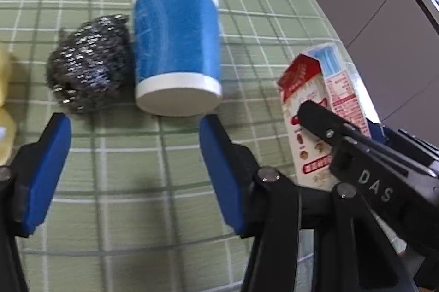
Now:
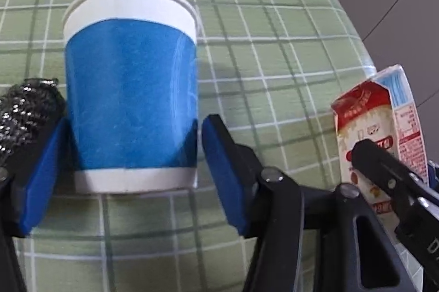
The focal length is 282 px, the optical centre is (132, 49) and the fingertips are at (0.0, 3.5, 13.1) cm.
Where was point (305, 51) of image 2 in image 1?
[287, 24]
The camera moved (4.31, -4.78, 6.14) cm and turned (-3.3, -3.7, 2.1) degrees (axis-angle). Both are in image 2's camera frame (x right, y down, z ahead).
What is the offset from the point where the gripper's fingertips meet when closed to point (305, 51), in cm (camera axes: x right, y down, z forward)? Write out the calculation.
Match in image 1: (287, 24)
Lens distortion: too large to triangulate
Depth ≈ 18.5 cm
Right of the camera ≈ 13.2 cm
Down from the camera ≈ 0.2 cm
Offset = (right, down, depth) − fingertips = (13.2, 0.2, 18.5) − (0.0, 3.5, 13.1) = (13.2, -3.3, 5.4) cm
Between the fingers? no
